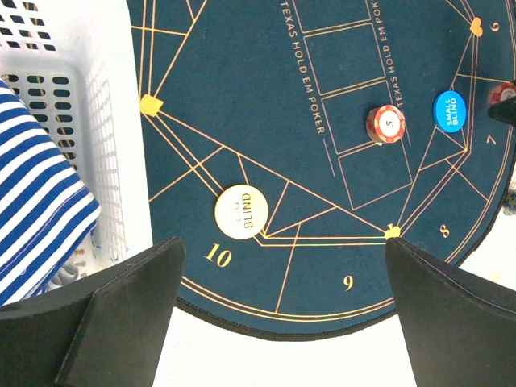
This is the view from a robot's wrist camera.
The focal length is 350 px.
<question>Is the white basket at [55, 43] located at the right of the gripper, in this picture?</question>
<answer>no</answer>
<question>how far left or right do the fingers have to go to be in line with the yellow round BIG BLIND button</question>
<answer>left: 4.5 centimeters</answer>
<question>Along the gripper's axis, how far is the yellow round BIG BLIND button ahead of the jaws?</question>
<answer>approx. 11.4 centimeters</answer>
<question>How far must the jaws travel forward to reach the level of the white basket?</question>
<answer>approx. 15.6 centimeters</answer>
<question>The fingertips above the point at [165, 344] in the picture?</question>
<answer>yes</answer>
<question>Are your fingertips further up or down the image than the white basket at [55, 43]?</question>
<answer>down</answer>
